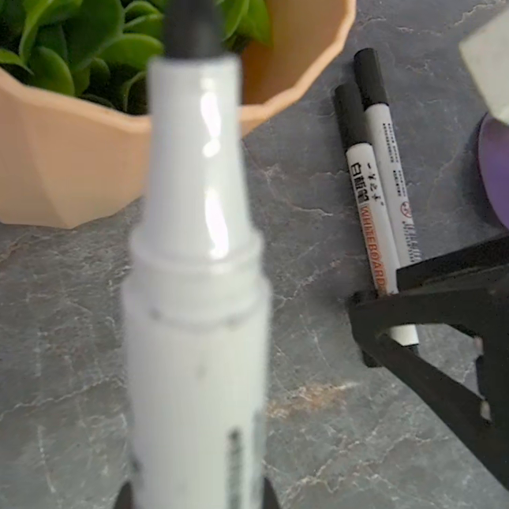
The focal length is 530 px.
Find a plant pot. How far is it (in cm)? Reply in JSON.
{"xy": [39, 156], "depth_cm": 12.0}
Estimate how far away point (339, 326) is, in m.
0.258
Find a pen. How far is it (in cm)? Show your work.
Location: (196, 242)
Endpoints: (124, 336), (269, 328)
Span in the image = √((269 − 124)² + (336 − 328)²) = 145 px
Physical span ≈ 1.5 cm
Depth = focal length × physical span / span in the image = 530 × 1.5 / 145 = 5.5 cm
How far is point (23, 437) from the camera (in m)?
0.191
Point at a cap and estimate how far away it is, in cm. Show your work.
Location: (349, 101)
Endpoints: (343, 83), (356, 144)
Span in the image = √((356 − 343)² + (144 − 83)²) = 62 px
Physical span ≈ 3.4 cm
Depth = focal length × physical span / span in the image = 530 × 3.4 / 62 = 29.1 cm
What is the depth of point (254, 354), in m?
0.054
